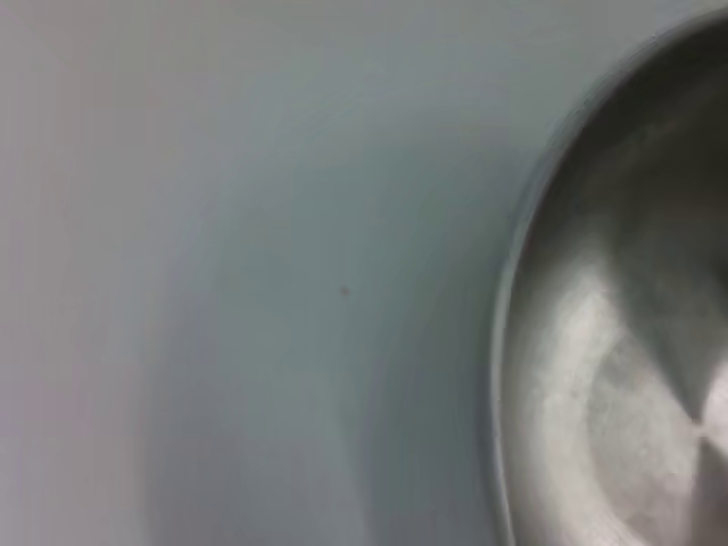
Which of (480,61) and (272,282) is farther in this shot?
(480,61)

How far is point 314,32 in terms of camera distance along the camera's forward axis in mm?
269

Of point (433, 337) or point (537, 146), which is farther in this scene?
point (537, 146)

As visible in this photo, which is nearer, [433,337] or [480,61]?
[433,337]

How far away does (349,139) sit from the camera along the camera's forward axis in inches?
10.19

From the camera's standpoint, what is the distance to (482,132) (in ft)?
0.889

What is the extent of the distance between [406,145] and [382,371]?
0.087 meters

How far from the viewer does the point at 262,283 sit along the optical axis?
0.236 m

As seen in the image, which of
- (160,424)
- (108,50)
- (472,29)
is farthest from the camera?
(472,29)

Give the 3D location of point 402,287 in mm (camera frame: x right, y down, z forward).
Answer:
(16, 4, 245)

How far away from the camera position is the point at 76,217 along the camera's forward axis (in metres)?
0.231

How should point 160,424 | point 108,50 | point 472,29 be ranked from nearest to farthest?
point 160,424, point 108,50, point 472,29

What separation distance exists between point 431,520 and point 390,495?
0.050 ft

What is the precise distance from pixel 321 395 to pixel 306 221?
6.2 cm

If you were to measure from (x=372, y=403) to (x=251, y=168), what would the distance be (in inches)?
3.66

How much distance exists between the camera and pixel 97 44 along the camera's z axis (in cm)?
25.0

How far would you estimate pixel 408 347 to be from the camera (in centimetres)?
23.9

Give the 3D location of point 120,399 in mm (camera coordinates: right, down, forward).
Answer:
(-73, 39, 217)

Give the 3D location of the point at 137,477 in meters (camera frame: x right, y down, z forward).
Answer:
(-0.066, 0.061, 0.211)

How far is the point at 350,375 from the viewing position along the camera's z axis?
232mm

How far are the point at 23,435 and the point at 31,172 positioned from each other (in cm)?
8.6

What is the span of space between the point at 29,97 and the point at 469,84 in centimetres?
16.2

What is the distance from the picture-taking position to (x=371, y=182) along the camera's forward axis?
255 mm
